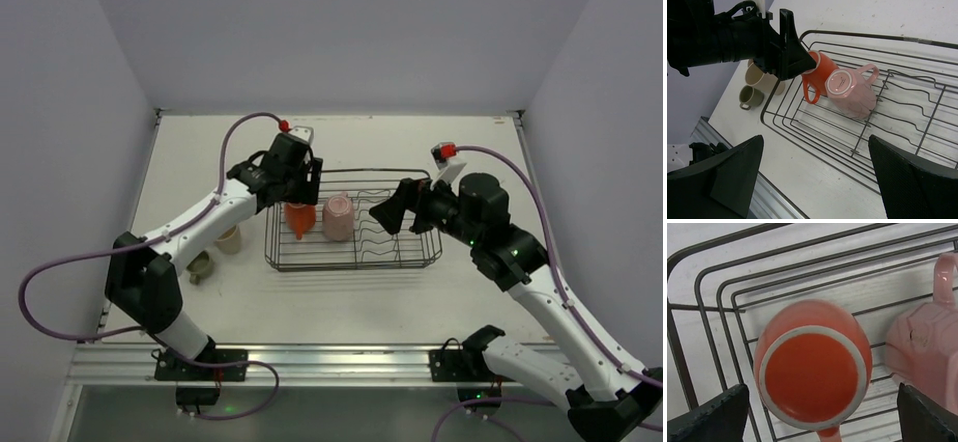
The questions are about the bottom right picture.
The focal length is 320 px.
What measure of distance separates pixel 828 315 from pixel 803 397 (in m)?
0.050

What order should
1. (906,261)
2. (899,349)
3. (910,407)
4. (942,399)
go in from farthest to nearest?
1. (906,261)
2. (899,349)
3. (942,399)
4. (910,407)

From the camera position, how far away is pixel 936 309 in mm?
225

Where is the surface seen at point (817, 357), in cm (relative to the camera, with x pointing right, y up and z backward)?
(0.3, -1.3, -17.0)

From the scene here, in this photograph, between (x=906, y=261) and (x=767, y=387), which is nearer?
(x=767, y=387)

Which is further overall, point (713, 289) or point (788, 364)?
point (713, 289)

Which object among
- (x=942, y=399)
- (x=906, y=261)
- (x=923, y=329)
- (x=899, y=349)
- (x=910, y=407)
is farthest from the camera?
(x=906, y=261)

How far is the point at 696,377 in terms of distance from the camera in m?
0.302

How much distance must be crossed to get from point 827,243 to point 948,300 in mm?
117

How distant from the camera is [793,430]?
303 mm

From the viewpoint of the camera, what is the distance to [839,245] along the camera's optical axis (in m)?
0.290

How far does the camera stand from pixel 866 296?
0.293 metres

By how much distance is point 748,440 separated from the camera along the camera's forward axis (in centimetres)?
30.5

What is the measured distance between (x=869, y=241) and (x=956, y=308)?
0.382 ft

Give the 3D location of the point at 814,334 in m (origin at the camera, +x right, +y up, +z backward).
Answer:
(0.001, -0.001, -0.170)

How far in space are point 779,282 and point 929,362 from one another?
16.4 cm

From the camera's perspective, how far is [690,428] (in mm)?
97

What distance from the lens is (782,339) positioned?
171mm

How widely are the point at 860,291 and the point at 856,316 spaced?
0.023 meters

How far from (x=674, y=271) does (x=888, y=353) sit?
0.662 ft

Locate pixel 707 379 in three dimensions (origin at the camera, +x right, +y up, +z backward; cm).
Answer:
(-9.7, -4.4, -30.2)

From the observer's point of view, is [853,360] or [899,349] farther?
[899,349]

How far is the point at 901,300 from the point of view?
292 mm
